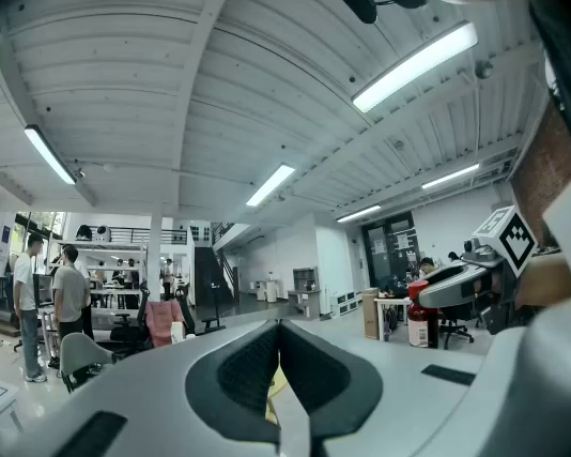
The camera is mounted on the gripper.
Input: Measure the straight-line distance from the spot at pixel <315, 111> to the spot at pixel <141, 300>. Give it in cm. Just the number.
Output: 356
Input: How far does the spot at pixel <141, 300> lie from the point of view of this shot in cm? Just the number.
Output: 184
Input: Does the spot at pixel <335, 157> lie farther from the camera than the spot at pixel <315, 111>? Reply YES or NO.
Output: YES
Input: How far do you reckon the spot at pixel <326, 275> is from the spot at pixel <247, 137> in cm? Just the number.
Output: 368
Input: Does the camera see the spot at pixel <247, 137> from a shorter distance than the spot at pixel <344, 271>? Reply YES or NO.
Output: YES
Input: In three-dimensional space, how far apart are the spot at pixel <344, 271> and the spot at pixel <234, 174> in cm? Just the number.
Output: 399
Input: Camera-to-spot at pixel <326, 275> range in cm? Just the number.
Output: 418
